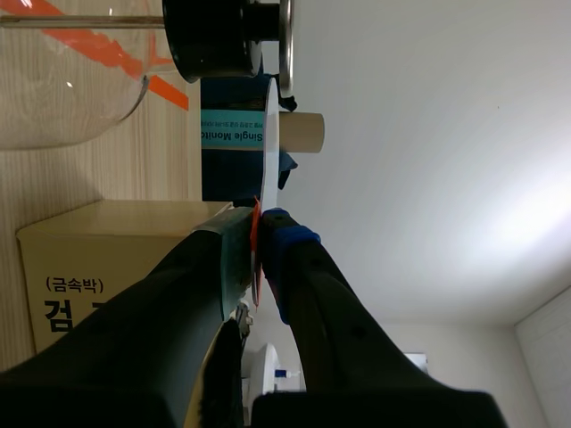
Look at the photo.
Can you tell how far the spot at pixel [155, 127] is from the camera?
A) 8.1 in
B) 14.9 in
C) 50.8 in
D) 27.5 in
B
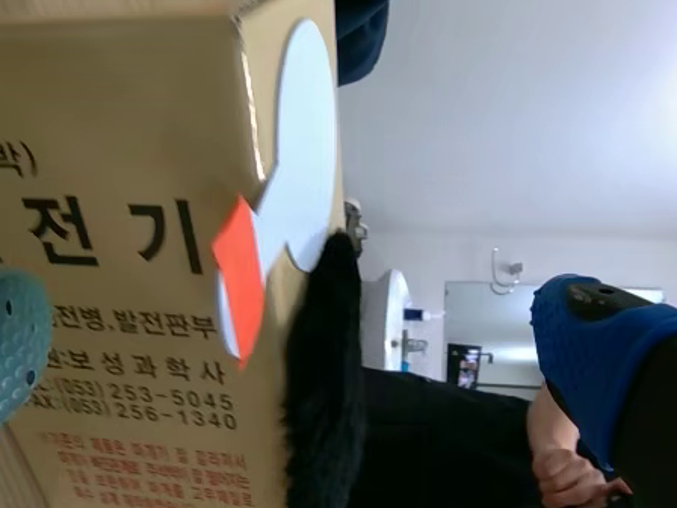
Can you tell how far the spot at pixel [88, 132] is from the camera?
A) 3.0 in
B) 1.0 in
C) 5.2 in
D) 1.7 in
C
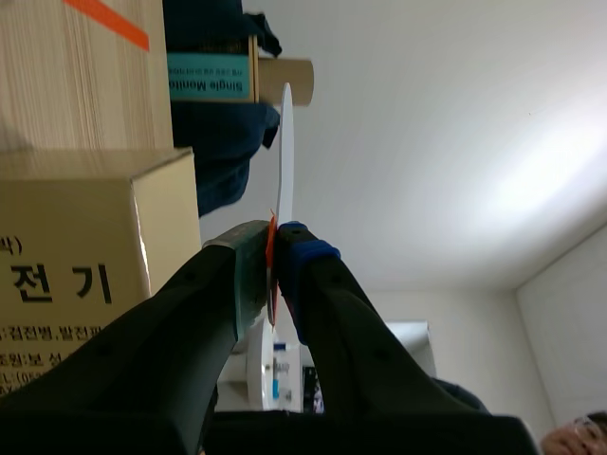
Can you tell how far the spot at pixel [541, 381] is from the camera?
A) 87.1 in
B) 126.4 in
A
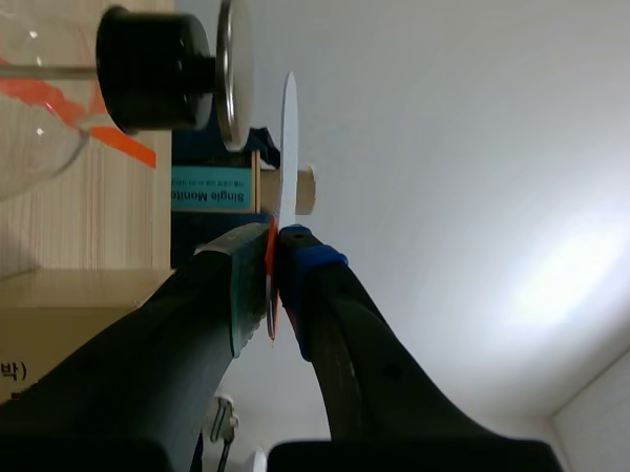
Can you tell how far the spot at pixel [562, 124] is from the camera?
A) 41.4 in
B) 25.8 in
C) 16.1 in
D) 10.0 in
A
